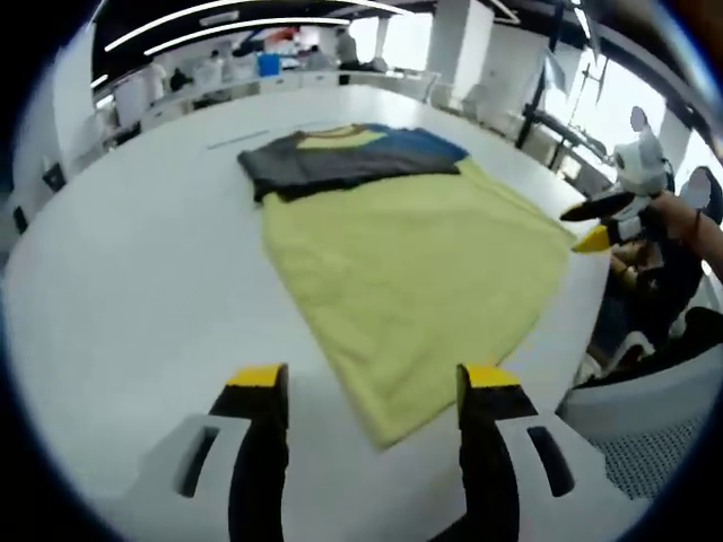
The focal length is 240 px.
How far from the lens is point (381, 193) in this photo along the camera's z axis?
25.4 centimetres

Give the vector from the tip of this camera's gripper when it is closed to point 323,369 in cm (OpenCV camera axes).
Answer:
(-2.5, 1.0, 0.4)

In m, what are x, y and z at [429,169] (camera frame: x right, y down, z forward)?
(0.082, -0.133, 0.308)

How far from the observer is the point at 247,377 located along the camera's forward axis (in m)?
0.09

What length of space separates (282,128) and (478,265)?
42.9 centimetres

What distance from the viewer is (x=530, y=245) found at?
0.759 feet

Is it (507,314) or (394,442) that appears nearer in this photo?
(394,442)

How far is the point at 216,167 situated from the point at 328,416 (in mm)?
346

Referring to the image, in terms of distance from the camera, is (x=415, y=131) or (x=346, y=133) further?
(x=415, y=131)

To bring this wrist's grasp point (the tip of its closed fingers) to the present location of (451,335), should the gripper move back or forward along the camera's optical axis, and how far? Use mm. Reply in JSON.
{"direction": "forward", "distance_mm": 27}

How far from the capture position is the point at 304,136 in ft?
1.15

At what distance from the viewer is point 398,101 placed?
0.70 metres

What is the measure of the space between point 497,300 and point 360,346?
116mm

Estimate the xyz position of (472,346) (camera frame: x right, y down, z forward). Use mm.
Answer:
(70, 55, 147)

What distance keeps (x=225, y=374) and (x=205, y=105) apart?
455.4 centimetres

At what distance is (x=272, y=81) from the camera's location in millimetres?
1549

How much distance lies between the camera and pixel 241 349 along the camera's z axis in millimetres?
128

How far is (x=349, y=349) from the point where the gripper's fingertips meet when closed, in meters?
0.02

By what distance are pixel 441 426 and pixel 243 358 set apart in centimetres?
12.4

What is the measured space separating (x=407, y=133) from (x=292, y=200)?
299mm

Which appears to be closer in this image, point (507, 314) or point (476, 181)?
point (507, 314)

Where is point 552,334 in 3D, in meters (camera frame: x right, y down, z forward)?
(0.157, 0.060, 0.156)

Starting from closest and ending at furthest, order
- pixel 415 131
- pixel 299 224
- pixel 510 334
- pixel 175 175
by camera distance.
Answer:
pixel 510 334, pixel 299 224, pixel 175 175, pixel 415 131

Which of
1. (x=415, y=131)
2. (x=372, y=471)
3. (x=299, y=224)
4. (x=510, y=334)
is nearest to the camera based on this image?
(x=372, y=471)

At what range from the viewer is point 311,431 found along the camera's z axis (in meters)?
0.10

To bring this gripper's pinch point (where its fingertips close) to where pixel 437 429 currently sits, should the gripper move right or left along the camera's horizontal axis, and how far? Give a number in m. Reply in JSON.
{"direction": "right", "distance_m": 0.041}

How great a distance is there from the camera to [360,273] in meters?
0.18
